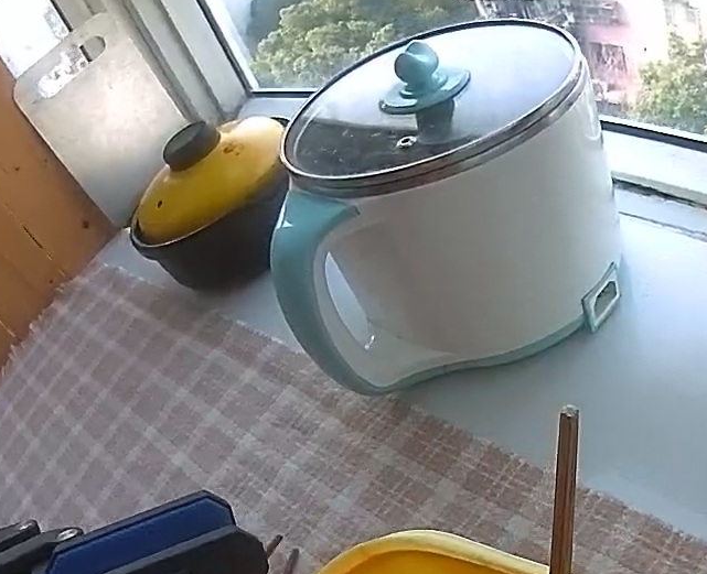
Q: what is distance of the spot at (x=267, y=39) to the camera
[A] 74.4 cm
[B] 246.1 cm
[C] 135.3 cm
[D] 40.9 cm
A: A
Q: camera distance: the spot at (x=393, y=413) less than the spot at (x=374, y=229)?
[A] No
[B] Yes
A: A
Q: Work out how far the spot at (x=524, y=388) is from the camera's viewpoint.
[A] 67.9 cm
[B] 37.7 cm
A: B
Q: Which is farther out, the spot at (x=254, y=482) or the spot at (x=130, y=60)?
[A] the spot at (x=254, y=482)
[B] the spot at (x=130, y=60)
A: B
